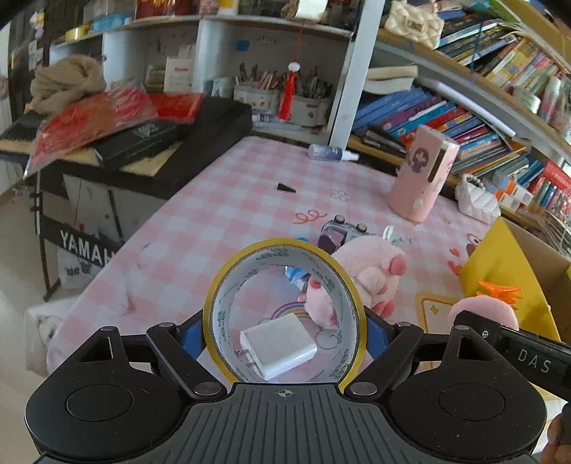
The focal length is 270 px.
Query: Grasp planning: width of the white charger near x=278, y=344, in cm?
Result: Roughly 5.5 cm.
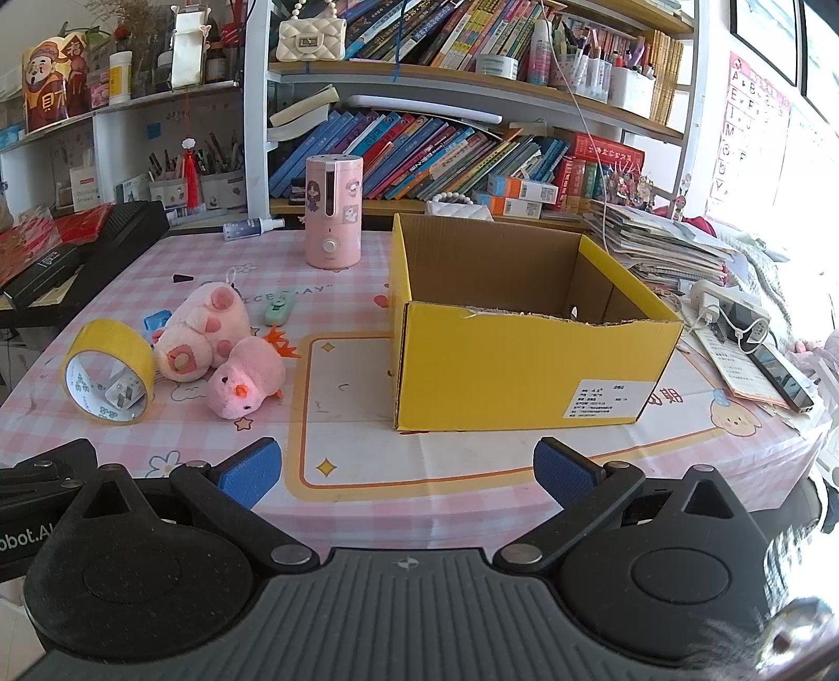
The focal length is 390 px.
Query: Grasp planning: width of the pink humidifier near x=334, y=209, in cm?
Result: Roughly 8.0 cm.
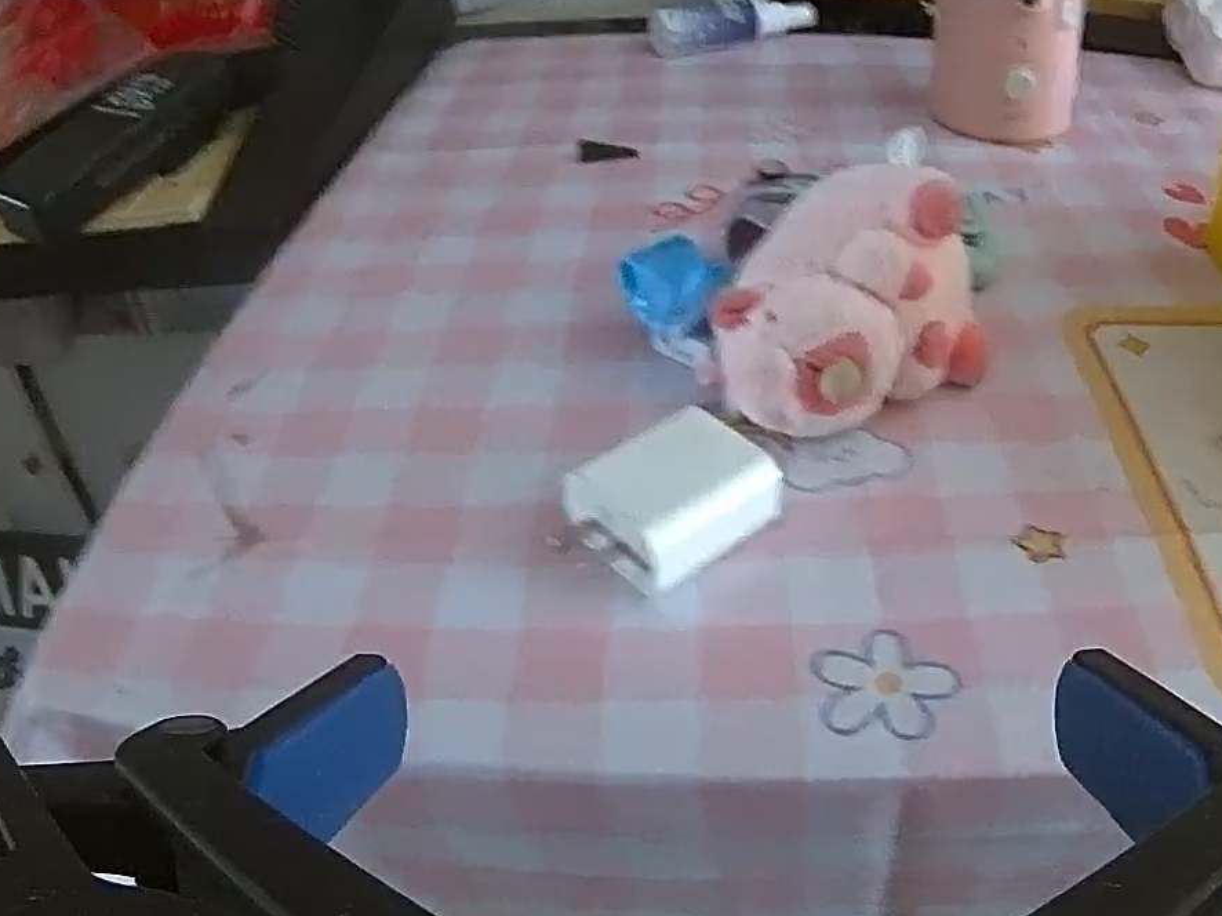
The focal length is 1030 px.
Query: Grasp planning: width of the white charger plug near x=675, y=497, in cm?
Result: Roughly 5.9 cm.
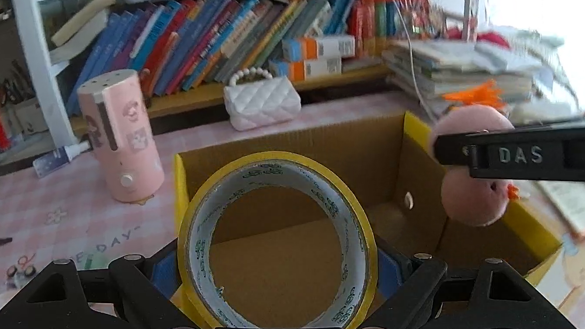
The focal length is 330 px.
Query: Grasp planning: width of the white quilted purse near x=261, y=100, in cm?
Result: Roughly 12.7 cm.
